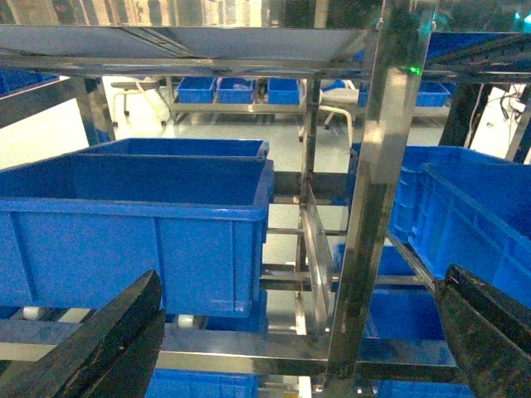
[INFO] jaw tip to the blue tray at (x=89, y=221) distance (mm): 420
